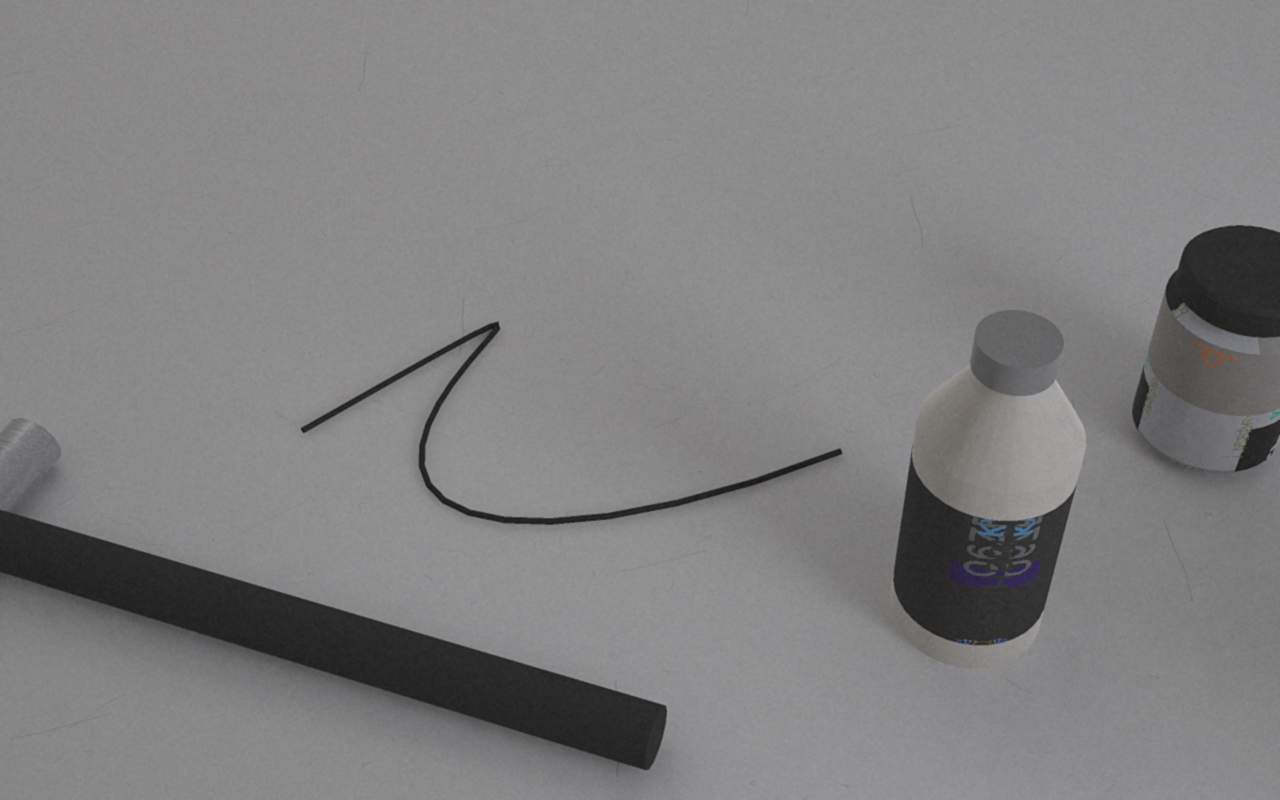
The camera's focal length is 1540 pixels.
Between the jar at (x=1216, y=354) and the bottle at (x=988, y=497), which is at greater depth? The jar
quick check: point (x=1189, y=270) or point (x=1032, y=401) closer to cam? Point (x=1032, y=401)
What is the distance between the camera and point (x=96, y=766)? No need to be exact. Around 584 mm
Estimate depth: point (x=623, y=510). No need to be exact. Around 668 mm
Can you tell how far point (x=13, y=397) is from the camera? No need to be exact. Around 731 mm
Looking at this photo, what's the depth of point (x=482, y=674)? No need to be exact. Around 580 mm
Please tell me the depth of point (x=469, y=673) as seen from the camera. No need to be exact. Around 581 mm
